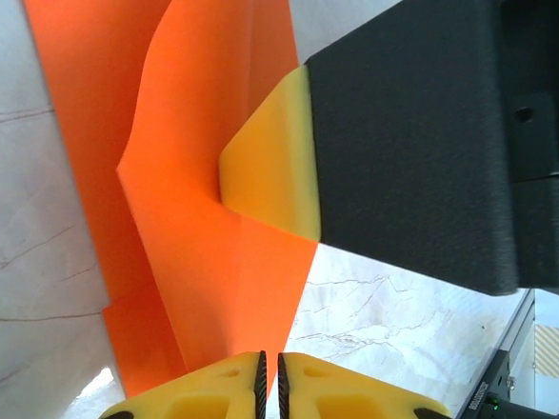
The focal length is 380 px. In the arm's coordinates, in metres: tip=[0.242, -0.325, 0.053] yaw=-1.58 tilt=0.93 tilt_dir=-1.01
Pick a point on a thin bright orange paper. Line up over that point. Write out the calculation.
Thin bright orange paper: at (205, 59)
Spot straight below the gripper: (206, 349)
Error right in the picture ≈ -0.001 m
Error up in the picture ≈ 0.084 m
Picture right, in the arm's axes = (cos(yaw), sin(yaw)) = (cos(-1.58), sin(-1.58)) = (-0.009, -1.000)
Picture up, in the arm's axes = (-sin(yaw), cos(yaw)) = (1.000, -0.009)
Move = error right × picture right + error up × picture up = -0.001 × (-0.009, -1.000) + 0.084 × (1.000, -0.009) = (0.084, 0.000) m
New position = tip + move = (0.242, -0.325) + (0.084, 0.000) = (0.326, -0.325) m
Length of the move = √(0.084² + 0.000²) = 0.084 m
Lined up to begin with (within 0.02 m)? 0.084 ≥ 0.02, so no
